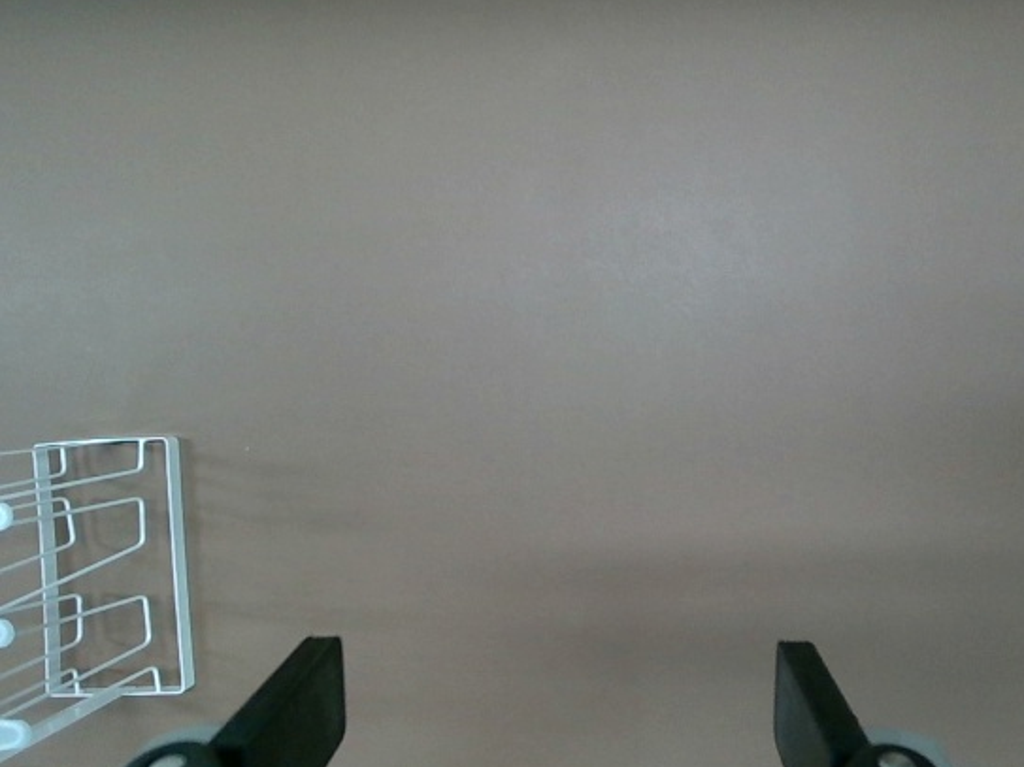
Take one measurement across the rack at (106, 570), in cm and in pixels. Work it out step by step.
Real size ≈ 23.2 cm
Edges: (98, 438), (98, 709)
Apparent size = 709 - 438 = 271 px
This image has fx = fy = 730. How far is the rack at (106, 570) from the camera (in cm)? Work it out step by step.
Depth = focal length * real size / apparent size = 730 * 23.2 / 271 = 62.5 cm
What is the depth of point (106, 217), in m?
0.644
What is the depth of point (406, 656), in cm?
62.1
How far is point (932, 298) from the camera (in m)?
0.564
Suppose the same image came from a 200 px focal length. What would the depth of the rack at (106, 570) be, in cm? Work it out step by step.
Depth = focal length * real size / apparent size = 200 * 23.2 / 271 = 17.1 cm
